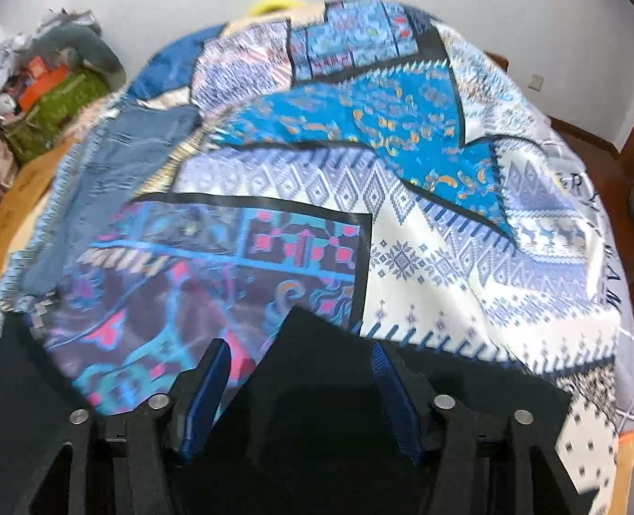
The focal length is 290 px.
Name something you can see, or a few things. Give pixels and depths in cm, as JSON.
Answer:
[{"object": "patchwork-quilted bed", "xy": [423, 257], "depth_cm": 14.2}]

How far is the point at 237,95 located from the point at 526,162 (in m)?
0.389

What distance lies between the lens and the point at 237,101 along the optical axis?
0.368m

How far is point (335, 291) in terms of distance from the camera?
0.155 meters

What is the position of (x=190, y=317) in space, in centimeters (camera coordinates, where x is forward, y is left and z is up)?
(14.6, 7.0, -3.3)

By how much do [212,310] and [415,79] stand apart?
33.6cm

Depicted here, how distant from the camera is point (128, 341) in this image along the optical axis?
5.46 inches

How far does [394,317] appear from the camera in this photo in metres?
0.150

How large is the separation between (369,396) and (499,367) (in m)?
0.072

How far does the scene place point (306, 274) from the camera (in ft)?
0.511

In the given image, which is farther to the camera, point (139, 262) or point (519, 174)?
point (519, 174)

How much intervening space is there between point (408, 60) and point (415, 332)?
0.343m

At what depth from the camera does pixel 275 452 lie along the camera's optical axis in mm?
106

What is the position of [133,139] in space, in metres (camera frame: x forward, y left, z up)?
(0.330, 0.263, 0.178)

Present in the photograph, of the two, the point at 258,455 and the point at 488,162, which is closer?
the point at 258,455

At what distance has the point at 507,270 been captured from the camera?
0.172m

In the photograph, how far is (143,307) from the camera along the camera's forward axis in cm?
14.3
